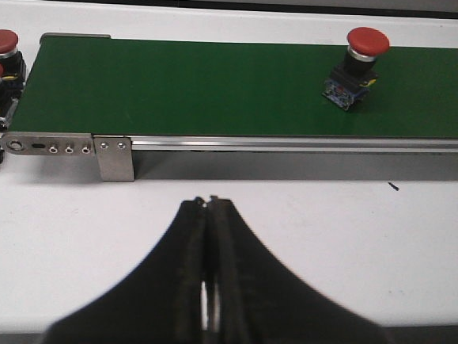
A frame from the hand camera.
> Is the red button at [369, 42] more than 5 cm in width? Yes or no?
no
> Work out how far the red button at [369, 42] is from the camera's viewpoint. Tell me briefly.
The depth is 36.0 cm.
